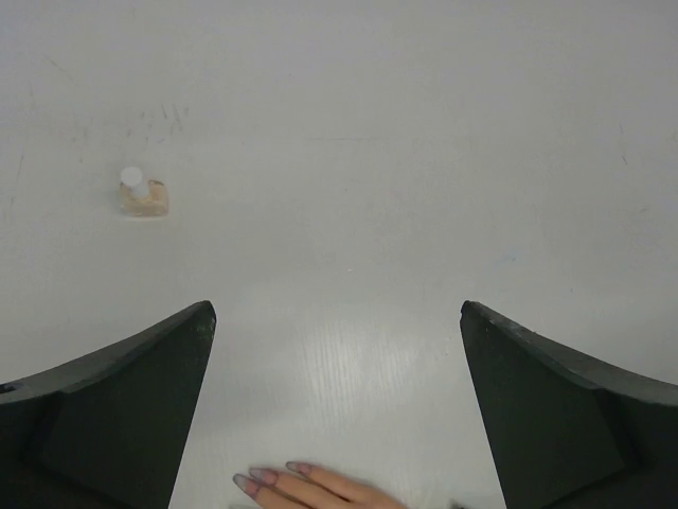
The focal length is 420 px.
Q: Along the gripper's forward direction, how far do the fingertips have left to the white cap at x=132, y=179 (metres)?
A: 0.166 m
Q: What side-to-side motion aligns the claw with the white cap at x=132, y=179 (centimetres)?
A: Left 15.7 cm
